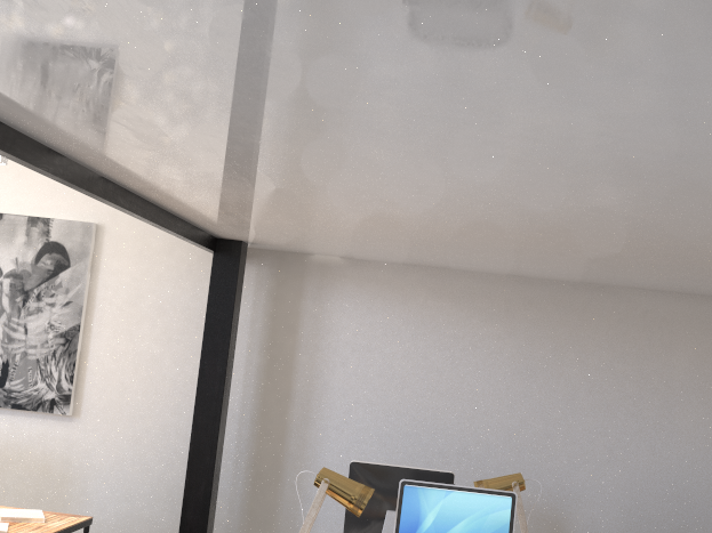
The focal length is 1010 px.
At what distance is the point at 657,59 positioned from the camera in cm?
183

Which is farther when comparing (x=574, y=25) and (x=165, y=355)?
(x=165, y=355)

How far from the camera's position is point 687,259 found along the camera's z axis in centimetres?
446

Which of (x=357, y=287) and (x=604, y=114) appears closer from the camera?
(x=604, y=114)

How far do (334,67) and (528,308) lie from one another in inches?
162

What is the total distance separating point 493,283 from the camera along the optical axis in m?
6.10

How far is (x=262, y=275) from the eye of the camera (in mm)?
6255

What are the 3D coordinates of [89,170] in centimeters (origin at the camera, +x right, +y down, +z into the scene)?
(-101, -36, 395)

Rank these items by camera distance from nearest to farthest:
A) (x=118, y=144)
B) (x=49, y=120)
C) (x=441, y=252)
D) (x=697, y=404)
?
(x=49, y=120)
(x=118, y=144)
(x=441, y=252)
(x=697, y=404)

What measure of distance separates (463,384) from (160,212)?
2.20 m

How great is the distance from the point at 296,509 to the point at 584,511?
5.66ft

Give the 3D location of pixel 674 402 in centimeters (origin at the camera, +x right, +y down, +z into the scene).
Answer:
(190, 81, 591)

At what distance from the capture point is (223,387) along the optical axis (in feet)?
19.1

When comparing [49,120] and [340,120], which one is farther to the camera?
[49,120]

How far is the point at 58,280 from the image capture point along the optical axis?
6.34 meters

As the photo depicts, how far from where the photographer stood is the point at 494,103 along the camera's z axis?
7.46 ft

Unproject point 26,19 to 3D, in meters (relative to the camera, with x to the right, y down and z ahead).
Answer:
(-0.66, -0.49, 2.11)

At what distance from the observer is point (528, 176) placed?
3044 millimetres

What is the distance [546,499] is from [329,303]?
176cm

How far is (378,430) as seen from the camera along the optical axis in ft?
20.0

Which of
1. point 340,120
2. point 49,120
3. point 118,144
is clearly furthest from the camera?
point 118,144

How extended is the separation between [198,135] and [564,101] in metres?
1.26

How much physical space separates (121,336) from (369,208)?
2.76 metres
